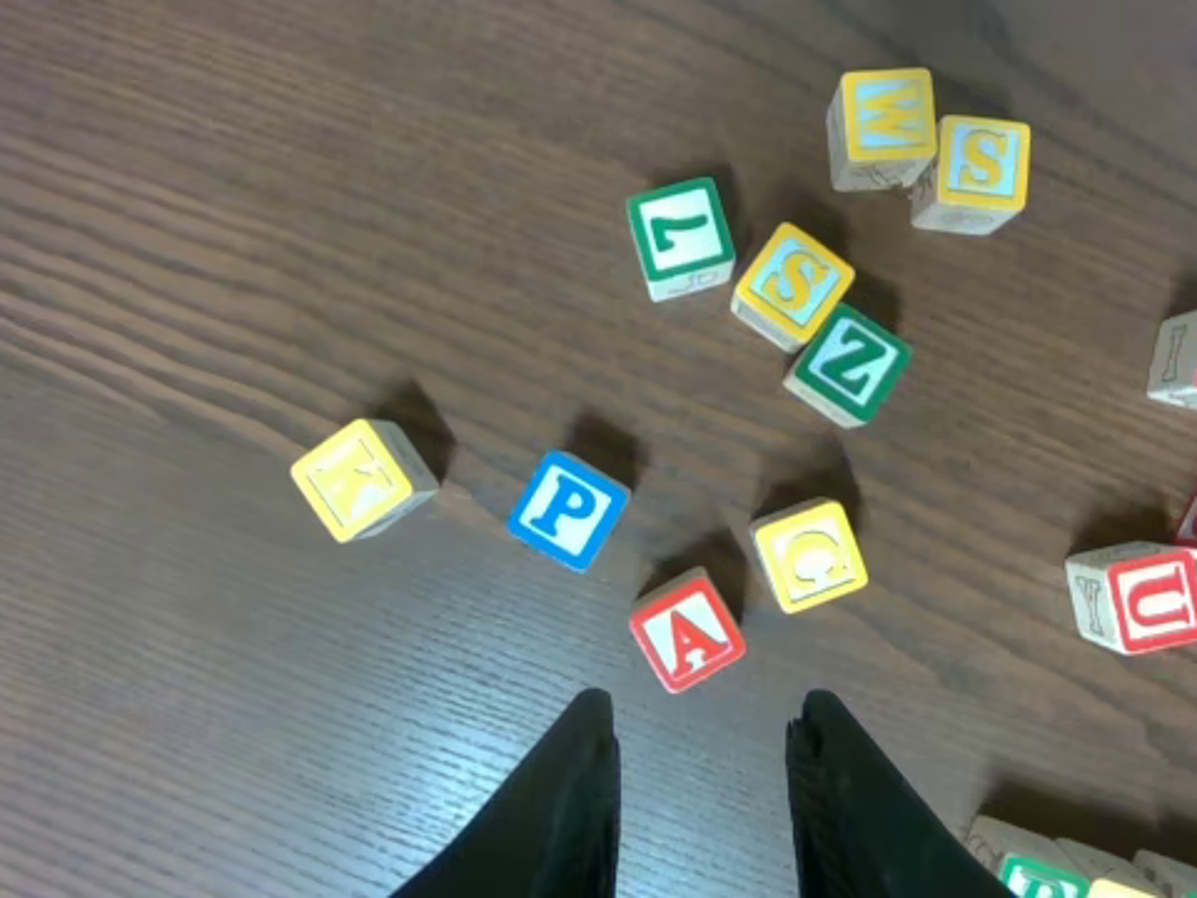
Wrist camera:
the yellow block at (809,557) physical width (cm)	3.1
